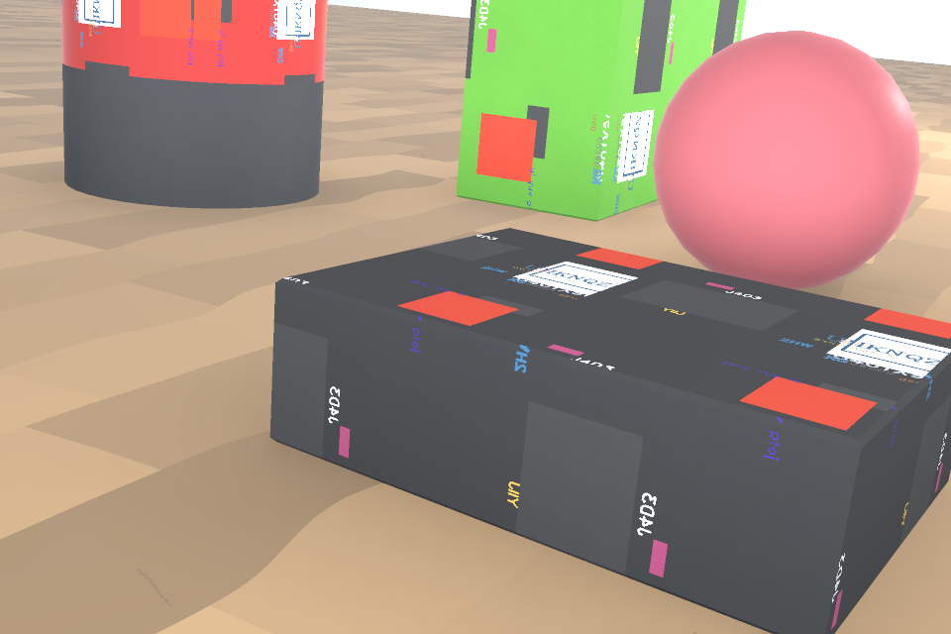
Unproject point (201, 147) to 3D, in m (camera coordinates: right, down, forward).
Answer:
(-0.087, -0.054, 0.355)

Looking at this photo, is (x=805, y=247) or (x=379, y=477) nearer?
(x=379, y=477)

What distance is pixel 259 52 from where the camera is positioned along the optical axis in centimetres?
35.5

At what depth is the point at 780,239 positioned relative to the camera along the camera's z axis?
0.285m

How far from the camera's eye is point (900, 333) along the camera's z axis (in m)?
0.176

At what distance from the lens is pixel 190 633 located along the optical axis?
129 millimetres

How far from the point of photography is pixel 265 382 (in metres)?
0.211

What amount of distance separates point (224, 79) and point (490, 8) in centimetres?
10.2

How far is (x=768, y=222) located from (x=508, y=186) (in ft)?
0.463

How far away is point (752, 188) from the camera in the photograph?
28.1 centimetres

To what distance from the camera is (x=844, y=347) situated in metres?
0.166

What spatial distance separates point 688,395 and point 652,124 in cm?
29.8

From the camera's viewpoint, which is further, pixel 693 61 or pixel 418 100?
pixel 418 100

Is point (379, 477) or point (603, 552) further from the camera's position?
point (379, 477)

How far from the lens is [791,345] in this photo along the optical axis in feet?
0.539

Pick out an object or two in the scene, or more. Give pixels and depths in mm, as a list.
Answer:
- box [628, 413]: 145 mm

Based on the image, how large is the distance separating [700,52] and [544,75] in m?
0.098

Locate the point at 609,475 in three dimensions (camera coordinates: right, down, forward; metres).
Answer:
(0.018, 0.021, 0.148)
